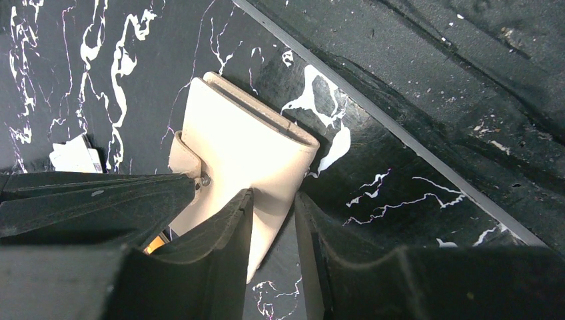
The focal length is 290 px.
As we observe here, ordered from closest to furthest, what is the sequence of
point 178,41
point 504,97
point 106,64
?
1. point 504,97
2. point 178,41
3. point 106,64

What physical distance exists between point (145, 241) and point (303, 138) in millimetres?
96

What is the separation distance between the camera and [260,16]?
0.144m

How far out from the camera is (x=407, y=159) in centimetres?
11.9

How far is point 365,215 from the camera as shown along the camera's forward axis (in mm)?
136

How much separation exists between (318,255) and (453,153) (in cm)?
8.3

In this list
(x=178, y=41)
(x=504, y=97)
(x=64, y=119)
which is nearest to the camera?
(x=504, y=97)

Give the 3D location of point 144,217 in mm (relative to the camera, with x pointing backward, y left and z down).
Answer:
(-143, 66, 27)

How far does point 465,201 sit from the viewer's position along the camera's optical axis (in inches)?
4.39

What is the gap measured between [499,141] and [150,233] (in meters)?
0.165

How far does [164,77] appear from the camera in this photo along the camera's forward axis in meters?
0.181

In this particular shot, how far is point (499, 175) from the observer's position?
0.376 feet

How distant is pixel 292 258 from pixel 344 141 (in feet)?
0.255

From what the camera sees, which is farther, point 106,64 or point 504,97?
point 106,64

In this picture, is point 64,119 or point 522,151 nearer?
point 522,151

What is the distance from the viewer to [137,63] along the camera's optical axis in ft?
0.626

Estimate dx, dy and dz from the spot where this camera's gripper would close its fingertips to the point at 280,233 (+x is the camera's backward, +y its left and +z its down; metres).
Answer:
(-0.018, -0.004, 0.023)

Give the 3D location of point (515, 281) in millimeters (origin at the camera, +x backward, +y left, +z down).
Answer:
(-31, -26, 13)

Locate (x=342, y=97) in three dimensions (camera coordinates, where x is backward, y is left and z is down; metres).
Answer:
(-0.126, -0.028, -0.028)

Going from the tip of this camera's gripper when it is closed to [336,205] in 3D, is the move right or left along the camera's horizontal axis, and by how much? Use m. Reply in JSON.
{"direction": "right", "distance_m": 0.031}

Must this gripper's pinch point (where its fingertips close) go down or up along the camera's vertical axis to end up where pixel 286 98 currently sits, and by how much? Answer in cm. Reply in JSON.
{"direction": "up", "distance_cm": 4.9}

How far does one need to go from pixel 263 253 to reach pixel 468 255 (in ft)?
0.462

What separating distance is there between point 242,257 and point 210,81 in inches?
3.76

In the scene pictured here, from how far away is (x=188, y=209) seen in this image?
0.186 metres

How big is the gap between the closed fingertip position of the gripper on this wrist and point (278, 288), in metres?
0.069

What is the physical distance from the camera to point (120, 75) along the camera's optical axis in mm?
205

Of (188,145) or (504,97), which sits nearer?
(504,97)
